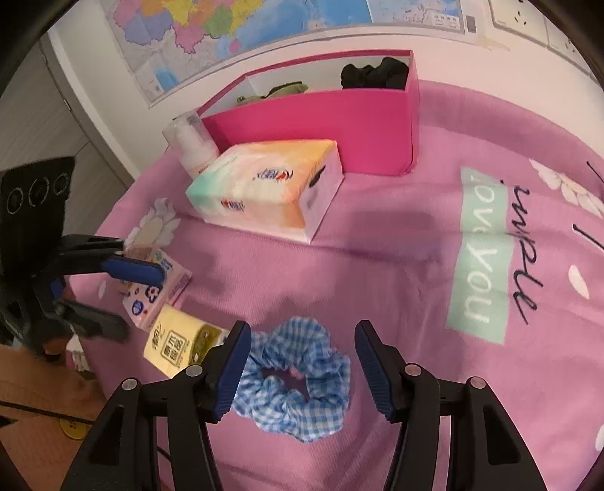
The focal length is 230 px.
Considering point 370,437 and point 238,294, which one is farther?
point 238,294

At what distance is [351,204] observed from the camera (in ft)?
0.656

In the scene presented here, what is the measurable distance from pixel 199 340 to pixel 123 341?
0.169 m

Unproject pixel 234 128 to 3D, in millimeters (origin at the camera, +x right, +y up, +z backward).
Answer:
(-76, 149, -218)

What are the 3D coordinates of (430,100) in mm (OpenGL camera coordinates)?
(175, 226, -228)

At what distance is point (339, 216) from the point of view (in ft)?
0.641

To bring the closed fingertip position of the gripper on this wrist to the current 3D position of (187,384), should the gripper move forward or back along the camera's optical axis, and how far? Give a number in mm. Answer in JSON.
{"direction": "back", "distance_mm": 65}

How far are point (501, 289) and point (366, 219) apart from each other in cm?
12.3

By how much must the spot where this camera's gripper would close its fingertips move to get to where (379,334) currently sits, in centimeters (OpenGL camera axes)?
(4.7, -0.9, -1.0)

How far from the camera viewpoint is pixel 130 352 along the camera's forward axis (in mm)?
199

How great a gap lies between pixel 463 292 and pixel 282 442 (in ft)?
0.521

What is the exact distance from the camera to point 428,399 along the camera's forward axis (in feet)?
0.185

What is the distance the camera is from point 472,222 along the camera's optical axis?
0.155 m

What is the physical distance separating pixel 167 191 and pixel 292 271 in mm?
288

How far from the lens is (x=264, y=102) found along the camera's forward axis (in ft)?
0.585

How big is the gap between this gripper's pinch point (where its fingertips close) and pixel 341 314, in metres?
0.034

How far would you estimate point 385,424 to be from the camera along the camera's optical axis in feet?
0.361

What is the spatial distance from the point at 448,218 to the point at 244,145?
0.204 m

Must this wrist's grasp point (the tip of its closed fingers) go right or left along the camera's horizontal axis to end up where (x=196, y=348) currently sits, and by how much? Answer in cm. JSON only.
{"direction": "left", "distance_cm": 7.4}

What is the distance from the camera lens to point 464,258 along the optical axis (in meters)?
0.140

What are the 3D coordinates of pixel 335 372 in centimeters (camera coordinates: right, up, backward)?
(1.7, -6.0, -11.9)

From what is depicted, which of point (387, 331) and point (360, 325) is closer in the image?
point (360, 325)

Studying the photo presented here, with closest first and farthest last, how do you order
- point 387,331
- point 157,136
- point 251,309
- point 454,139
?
1. point 387,331
2. point 251,309
3. point 454,139
4. point 157,136

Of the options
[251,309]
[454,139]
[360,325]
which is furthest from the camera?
[454,139]

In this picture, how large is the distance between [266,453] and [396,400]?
0.397 ft

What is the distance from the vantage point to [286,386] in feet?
0.449

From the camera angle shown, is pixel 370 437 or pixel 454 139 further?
pixel 454 139
